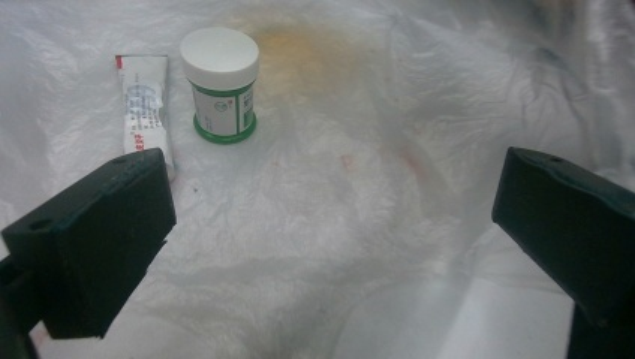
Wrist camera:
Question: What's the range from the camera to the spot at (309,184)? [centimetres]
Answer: 19.4 cm

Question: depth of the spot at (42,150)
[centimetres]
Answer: 17.3 cm

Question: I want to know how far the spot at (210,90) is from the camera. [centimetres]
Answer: 16.8 cm

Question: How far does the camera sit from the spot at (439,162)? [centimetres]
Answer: 22.2 cm

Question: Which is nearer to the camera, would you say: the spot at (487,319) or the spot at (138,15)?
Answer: the spot at (487,319)

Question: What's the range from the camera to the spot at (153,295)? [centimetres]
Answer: 14.4 cm

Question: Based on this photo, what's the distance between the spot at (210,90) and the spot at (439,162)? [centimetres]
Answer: 15.3 cm

